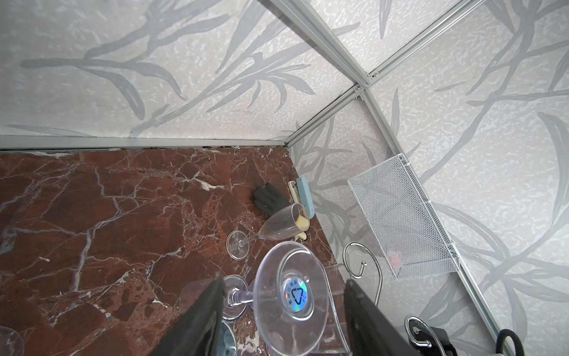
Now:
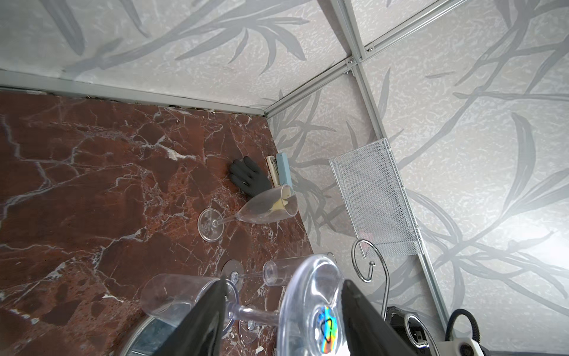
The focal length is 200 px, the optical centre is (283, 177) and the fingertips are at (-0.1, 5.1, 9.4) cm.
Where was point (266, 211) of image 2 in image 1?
[282, 229]
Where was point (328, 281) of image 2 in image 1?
[301, 262]
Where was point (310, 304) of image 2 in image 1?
[282, 275]
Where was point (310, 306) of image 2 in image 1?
[282, 277]
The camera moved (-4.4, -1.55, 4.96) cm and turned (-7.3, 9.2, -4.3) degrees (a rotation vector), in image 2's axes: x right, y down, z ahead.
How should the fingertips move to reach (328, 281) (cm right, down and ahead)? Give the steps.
Match in image 1: (301, 262)
Lens distortion: small
Without the rotation = (301, 262) rotated by (7.3, -9.2, 4.3) degrees = (263, 233)
Disparity in x = 263 - 328 = -65 px
Pixels from centre = 263 - 283 = -20 px
Depth = (focal length * move right - pixels from centre * move ahead) / disparity = (200 * (-4.4) - (-20) * 4.96) / (-65) = (-880 - (-99.2)) / (-65) = -780.8 / (-65) = 12.0 cm
Right of the camera ≈ 2.7 cm
Down from the camera ≈ 5.8 cm
From the fingertips = (right, down, depth) - fingertips = (2.7, 5.8, 12.0) - (-0.1, 5.1, 9.4) = (2.8, 0.7, 2.6) cm
Between the fingers? no
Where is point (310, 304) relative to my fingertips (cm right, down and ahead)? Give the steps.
Match in image 1: (282, 275)
Lens distortion: small
Without the rotation = (282, 275) rotated by (7.3, -9.2, 4.3) degrees = (244, 245)
Disparity in x = 244 - 310 = -66 px
Pixels from centre = 244 - 283 = -39 px
Depth = (focal length * move right - pixels from centre * move ahead) / disparity = (200 * (-4.4) - (-39) * 4.96) / (-66) = (-880 - (-193.44)) / (-66) = -686.56 / (-66) = 10.4 cm
Right of the camera ≈ 1.4 cm
Down from the camera ≈ 6.2 cm
From the fingertips = (right, down, depth) - fingertips = (1.4, 6.2, 10.4) - (-0.1, 5.1, 9.4) = (1.5, 1.1, 1.0) cm
Between the fingers? maybe
